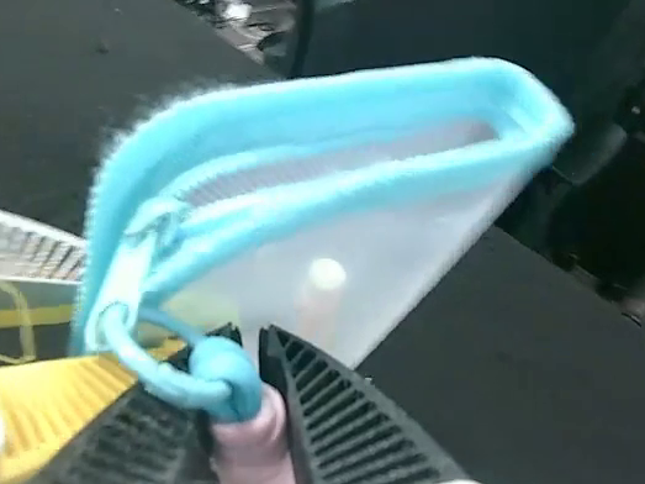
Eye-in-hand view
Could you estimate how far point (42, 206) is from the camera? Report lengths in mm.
~346 mm

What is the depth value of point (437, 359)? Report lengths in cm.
~34.7 cm

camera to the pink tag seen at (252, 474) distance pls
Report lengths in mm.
~112 mm

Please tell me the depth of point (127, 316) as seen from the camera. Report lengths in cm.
~11.6 cm

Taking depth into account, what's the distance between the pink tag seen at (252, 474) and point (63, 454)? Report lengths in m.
~0.040 m

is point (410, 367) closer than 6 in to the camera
no

